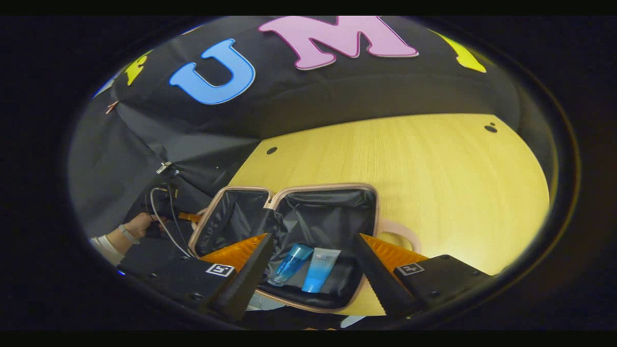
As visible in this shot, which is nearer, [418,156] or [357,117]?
[418,156]

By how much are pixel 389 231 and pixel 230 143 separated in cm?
67.1

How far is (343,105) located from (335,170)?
0.283 m

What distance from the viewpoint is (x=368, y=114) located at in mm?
517

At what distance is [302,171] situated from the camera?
19.67 inches

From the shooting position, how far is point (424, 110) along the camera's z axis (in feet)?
1.330

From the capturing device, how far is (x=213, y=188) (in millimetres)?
675

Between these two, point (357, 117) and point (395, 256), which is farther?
point (357, 117)

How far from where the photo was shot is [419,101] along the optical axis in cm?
37.7

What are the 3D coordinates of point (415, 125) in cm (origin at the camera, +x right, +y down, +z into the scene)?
(37.3, -20.1, 41.4)

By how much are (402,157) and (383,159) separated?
60mm

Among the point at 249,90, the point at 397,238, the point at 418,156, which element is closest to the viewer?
the point at 397,238

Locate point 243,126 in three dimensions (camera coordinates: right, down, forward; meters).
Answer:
(-0.266, -0.229, 0.579)

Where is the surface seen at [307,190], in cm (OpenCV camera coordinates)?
(-0.3, 4.3, 33.7)

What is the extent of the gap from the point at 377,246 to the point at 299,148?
20.77 inches

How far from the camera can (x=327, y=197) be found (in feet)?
1.048

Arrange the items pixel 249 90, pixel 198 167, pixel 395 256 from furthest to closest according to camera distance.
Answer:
pixel 198 167 > pixel 249 90 > pixel 395 256

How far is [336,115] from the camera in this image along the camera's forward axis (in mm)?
552

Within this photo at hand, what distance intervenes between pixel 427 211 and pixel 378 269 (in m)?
0.260

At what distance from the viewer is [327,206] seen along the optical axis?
1.060 feet

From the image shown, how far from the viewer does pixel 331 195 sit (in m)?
0.314

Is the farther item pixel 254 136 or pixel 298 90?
pixel 254 136

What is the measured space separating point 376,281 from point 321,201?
260 millimetres
